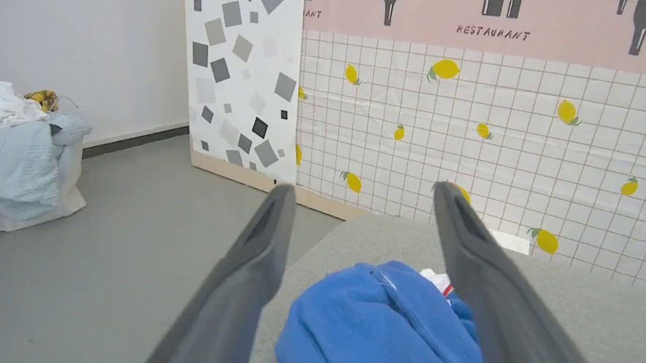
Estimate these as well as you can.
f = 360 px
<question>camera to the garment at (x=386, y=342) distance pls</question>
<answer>26.6 cm</answer>
